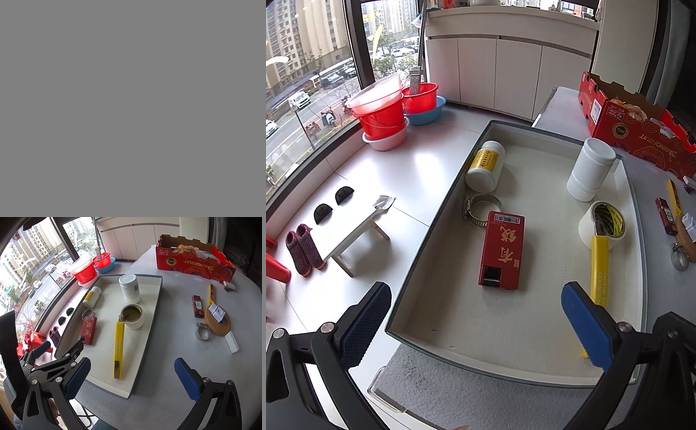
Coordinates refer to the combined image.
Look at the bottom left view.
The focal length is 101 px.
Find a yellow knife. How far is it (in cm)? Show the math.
Location: (118, 347)
Endpoints: (117, 379), (120, 321)
Span in pixels = √((120 − 117)² + (379 − 321)²) = 58 px
Real span ≈ 11.1 cm
Depth = focal length × real span / span in pixels = 101 × 11.1 / 58 = 19.3 cm
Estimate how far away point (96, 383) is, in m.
0.178
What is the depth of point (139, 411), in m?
0.145
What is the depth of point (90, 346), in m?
0.220
